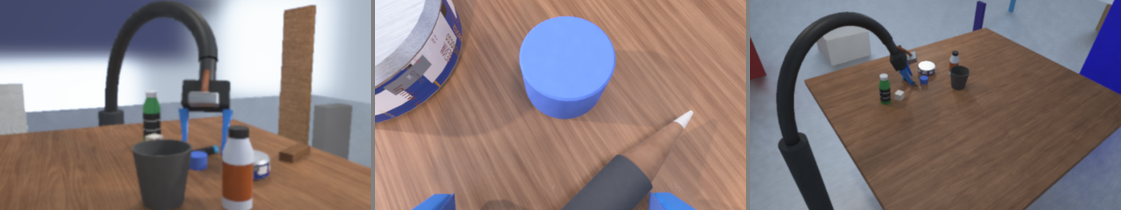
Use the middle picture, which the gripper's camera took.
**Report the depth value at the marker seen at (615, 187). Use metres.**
0.091 m

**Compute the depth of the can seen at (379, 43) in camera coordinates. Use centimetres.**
8.7 cm

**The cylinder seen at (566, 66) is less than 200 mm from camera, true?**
yes

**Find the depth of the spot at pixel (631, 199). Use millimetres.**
91 mm

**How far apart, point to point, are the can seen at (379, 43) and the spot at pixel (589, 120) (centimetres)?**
9.0 cm

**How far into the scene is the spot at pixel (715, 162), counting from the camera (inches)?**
4.5 in

